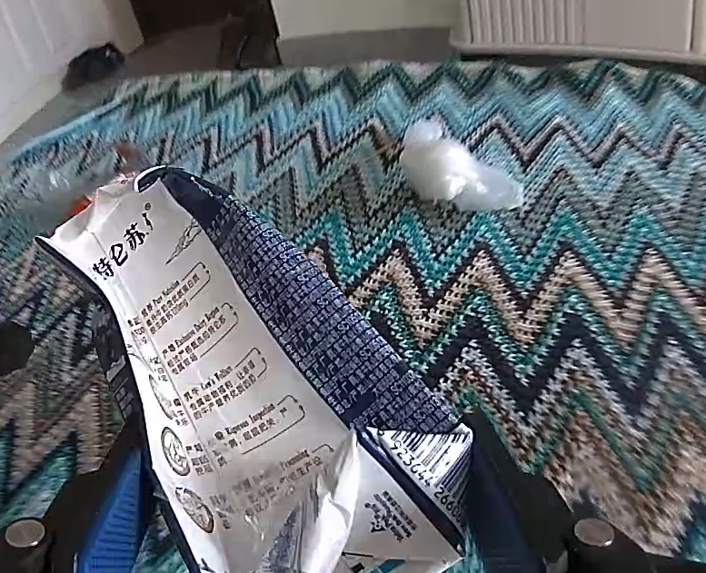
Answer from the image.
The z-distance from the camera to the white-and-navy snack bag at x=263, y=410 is 0.11 metres.
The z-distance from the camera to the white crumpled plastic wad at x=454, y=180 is 0.28 metres.
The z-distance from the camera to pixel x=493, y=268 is 0.26 metres.
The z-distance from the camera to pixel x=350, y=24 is 1.64 metres.
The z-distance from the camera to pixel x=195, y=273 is 0.13 metres.
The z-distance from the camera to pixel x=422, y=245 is 0.28 metres.
